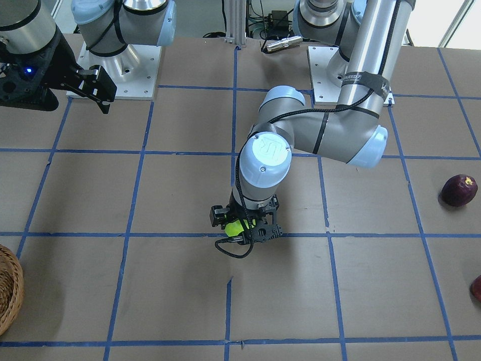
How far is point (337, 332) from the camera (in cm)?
75.6
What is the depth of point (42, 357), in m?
0.703
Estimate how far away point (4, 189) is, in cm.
88.8
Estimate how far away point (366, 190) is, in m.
0.938
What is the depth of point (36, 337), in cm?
71.7
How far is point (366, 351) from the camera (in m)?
0.740
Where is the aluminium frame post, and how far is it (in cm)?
(235, 9), 108.2 cm
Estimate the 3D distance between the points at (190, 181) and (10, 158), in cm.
48.9
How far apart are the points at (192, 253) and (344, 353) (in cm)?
39.9
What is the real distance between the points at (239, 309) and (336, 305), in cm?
21.7
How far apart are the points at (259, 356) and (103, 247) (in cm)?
43.5
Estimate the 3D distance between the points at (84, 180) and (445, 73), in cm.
116.4
